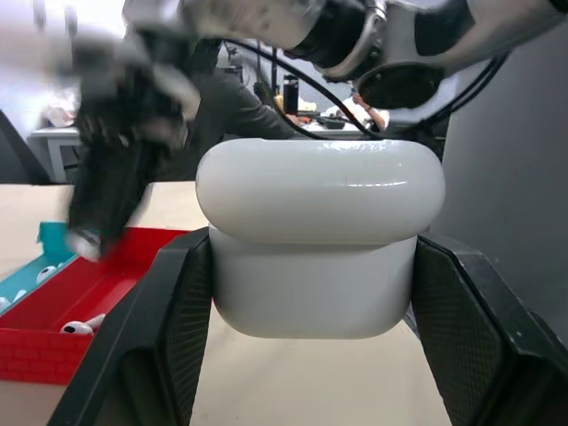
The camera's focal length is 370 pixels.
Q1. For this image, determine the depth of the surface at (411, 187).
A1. Approximately 7.3 cm.

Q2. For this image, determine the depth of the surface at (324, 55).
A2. Approximately 28.7 cm.

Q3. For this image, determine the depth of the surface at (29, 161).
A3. Approximately 97.7 cm.

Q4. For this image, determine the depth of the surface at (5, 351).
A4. Approximately 23.4 cm.

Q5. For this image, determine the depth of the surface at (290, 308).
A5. Approximately 8.6 cm.

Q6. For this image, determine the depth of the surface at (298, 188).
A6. Approximately 7.3 cm.

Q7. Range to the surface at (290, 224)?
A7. Approximately 7.6 cm.

